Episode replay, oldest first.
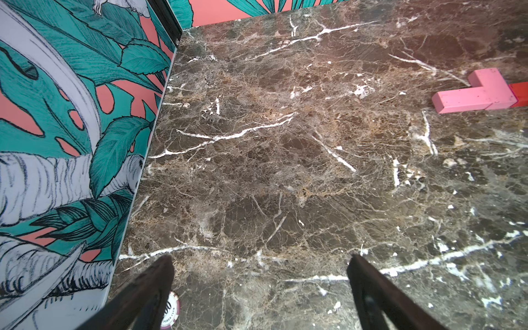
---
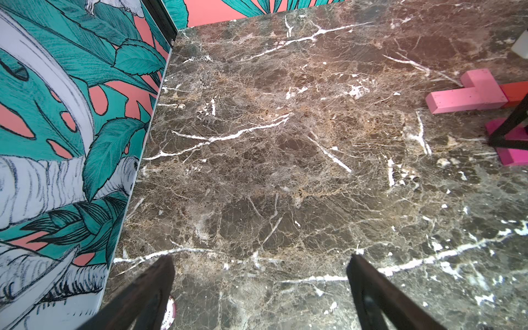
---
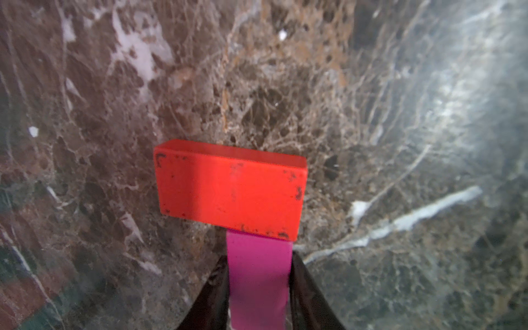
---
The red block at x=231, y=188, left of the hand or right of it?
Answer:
left
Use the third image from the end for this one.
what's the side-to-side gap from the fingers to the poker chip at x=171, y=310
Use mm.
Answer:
119 left
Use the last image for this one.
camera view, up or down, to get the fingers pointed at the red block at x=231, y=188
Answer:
up
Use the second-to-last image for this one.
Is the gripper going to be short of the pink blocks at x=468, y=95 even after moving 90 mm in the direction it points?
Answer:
yes
